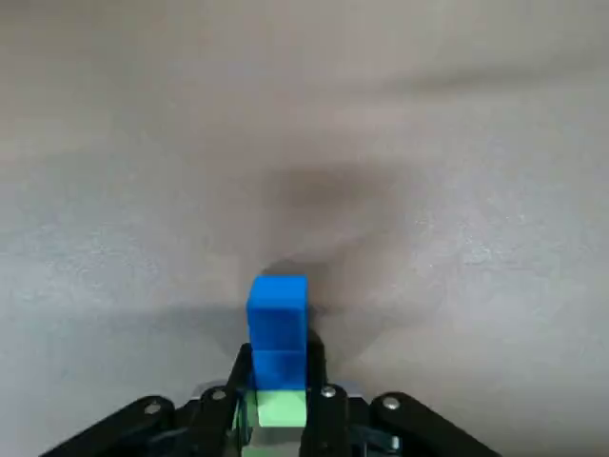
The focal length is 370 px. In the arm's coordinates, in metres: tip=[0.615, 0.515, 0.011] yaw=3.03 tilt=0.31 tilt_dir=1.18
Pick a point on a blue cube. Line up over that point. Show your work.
Blue cube: at (278, 312)
Spot straight below the gripper: (285, 359)
Gap right in the picture ~ 0.002 m
Gap up in the picture ~ 0.038 m
Picture right, in the arm's axes = (cos(yaw), sin(yaw)) = (cos(3.03), sin(3.03)) = (-0.994, 0.111)
Picture up, in the arm's axes = (-sin(yaw), cos(yaw)) = (-0.111, -0.994)
Move = gap right * picture right + gap up * picture up = 0.002 * (-0.994, 0.111) + 0.038 * (-0.111, -0.994) = (-0.006, -0.038) m
Target = tip + move = (0.615, 0.515) + (-0.006, -0.038) = (0.609, 0.477) m
Distance to move = sqrt((-0.006)**2 + (-0.038)**2) = 0.038 m
Lined up before the move (within 0.02 m)? 0.038 >= 0.02, so no
